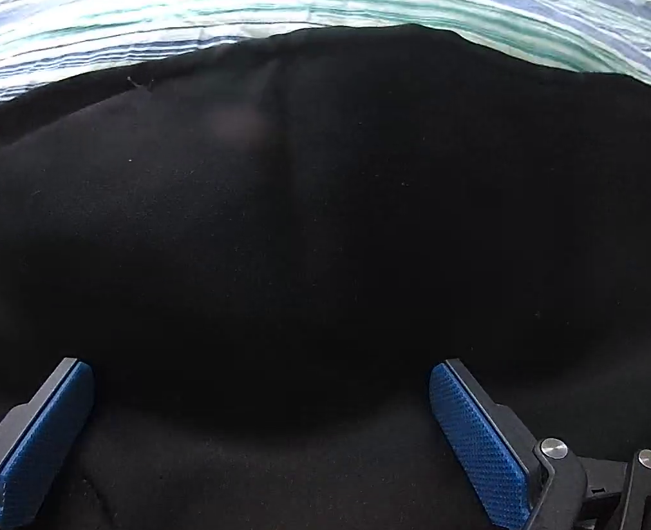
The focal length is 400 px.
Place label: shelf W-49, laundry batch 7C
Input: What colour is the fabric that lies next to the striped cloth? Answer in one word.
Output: Black
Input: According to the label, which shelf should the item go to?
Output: The item should go to shelf W-49.
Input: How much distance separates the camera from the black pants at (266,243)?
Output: around 0.119 m
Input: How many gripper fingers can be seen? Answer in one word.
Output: Two
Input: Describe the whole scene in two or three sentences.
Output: A large piece of plain black fabric fills most of the view, with a pale striped cloth in white, blue and green visible along the top. Two gripper fingers with blue textured pads reach in from the bottom of the photo.
